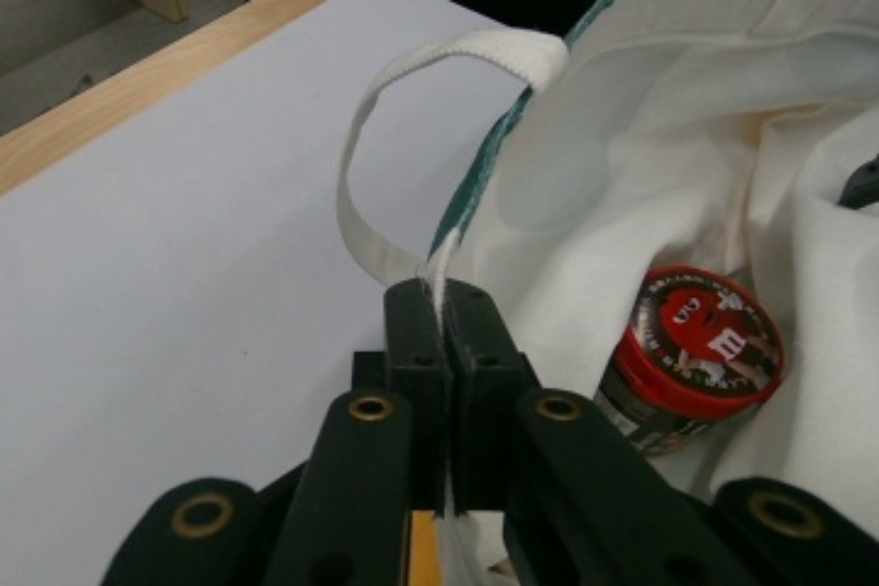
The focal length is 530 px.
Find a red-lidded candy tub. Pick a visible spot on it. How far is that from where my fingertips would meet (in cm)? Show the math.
Where the fingertips would meet: pixel (426, 323), depth: about 11.2 cm
Red-lidded candy tub: pixel (697, 352), depth: about 20.5 cm
Ahead = object depth - fingertip depth = 20.5 - 11.2 = 9.3 cm
Right of the fingertips: about 11.5 cm
Down from the fingertips: about 1.7 cm
Straight-line distance = sqrt(ahead^2 + right^2 + down^2) = sqrt(9.3^2 + 11.5^2 + 1.7^2) = 14.9 cm
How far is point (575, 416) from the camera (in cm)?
7.1
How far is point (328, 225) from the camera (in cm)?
33.0
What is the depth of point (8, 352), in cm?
27.4
